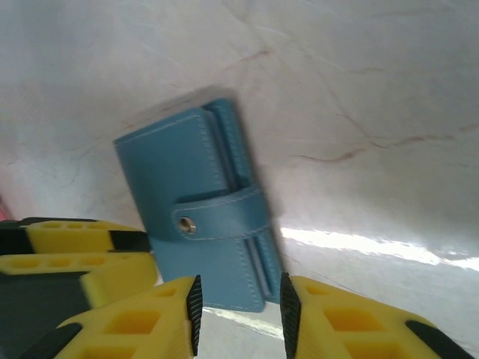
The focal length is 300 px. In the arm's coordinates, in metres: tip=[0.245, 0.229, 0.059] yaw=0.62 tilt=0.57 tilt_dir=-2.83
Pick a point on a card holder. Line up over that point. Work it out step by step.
Card holder: at (198, 197)
Spot straight below the gripper: (299, 227)
Offset right in the picture ≈ -0.046 m
Offset up in the picture ≈ 0.012 m
Picture right, in the arm's axes = (cos(yaw), sin(yaw)) = (cos(0.62), sin(0.62)) = (0.814, 0.581)
Picture up, in the arm's axes = (-sin(yaw), cos(yaw)) = (-0.581, 0.814)
Move = offset right × picture right + offset up × picture up = -0.046 × (0.814, 0.581) + 0.012 × (-0.581, 0.814) = (-0.044, -0.017) m
Goal = tip + move = (0.245, 0.229) + (-0.044, -0.017) = (0.201, 0.212) m
Distance to move = √((-0.044)² + (-0.017)²) = 0.047 m
Lined up before the move (within 0.02 m)? 0.047 ≥ 0.02, so no
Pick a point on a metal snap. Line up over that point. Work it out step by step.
Metal snap: at (187, 224)
Spot straight below the gripper: (299, 227)
Offset right in the picture ≈ -0.052 m
Offset up in the picture ≈ -0.004 m
Picture right, in the arm's axes = (cos(yaw), sin(yaw)) = (cos(0.62), sin(0.62)) = (0.814, 0.581)
Picture up, in the arm's axes = (-sin(yaw), cos(yaw)) = (-0.581, 0.814)
Move = offset right × picture right + offset up × picture up = -0.052 × (0.814, 0.581) + (-0.004) × (-0.581, 0.814) = (-0.040, -0.033) m
Goal = tip + move = (0.245, 0.229) + (-0.040, -0.033) = (0.205, 0.196) m
Distance to move = √((-0.040)² + (-0.033)²) = 0.052 m
Lined up before the move (within 0.02 m)? 0.052 ≥ 0.02, so no
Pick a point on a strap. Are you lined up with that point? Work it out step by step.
Strap: at (233, 216)
Spot straight below the gripper: (299, 227)
Offset right in the picture ≈ -0.025 m
Offset up in the picture ≈ 0.006 m
Picture right, in the arm's axes = (cos(yaw), sin(yaw)) = (cos(0.62), sin(0.62)) = (0.814, 0.581)
Picture up, in the arm's axes = (-sin(yaw), cos(yaw)) = (-0.581, 0.814)
Move = offset right × picture right + offset up × picture up = -0.025 × (0.814, 0.581) + 0.006 × (-0.581, 0.814) = (-0.024, -0.010) m
Goal = tip + move = (0.245, 0.229) + (-0.024, -0.010) = (0.221, 0.219) m
Distance to move = √((-0.024)² + (-0.010)²) = 0.026 m
Lined up (within 0.02 m)? 0.026 ≥ 0.02, so no
